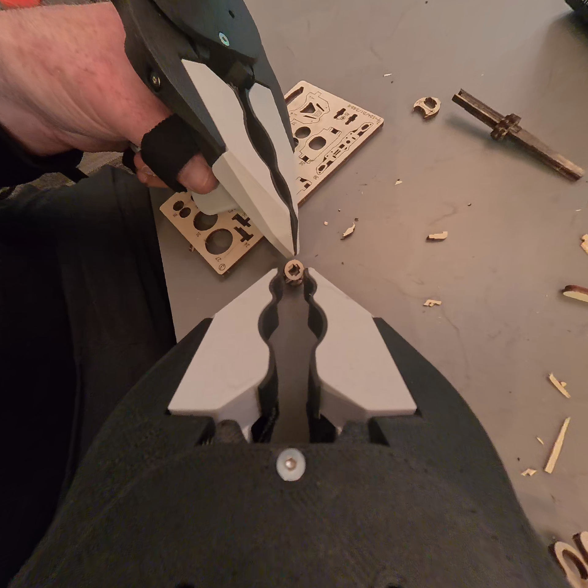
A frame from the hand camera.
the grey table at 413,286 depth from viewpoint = 14.9 centimetres.
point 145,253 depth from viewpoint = 21.1 centimetres.
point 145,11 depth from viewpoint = 10.1 centimetres.
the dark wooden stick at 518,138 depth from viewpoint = 15.3 centimetres.
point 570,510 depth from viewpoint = 10.8 centimetres.
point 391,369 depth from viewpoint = 7.4 centimetres.
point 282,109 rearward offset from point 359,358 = 8.1 centimetres.
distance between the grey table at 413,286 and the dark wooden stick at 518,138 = 11.4 centimetres.
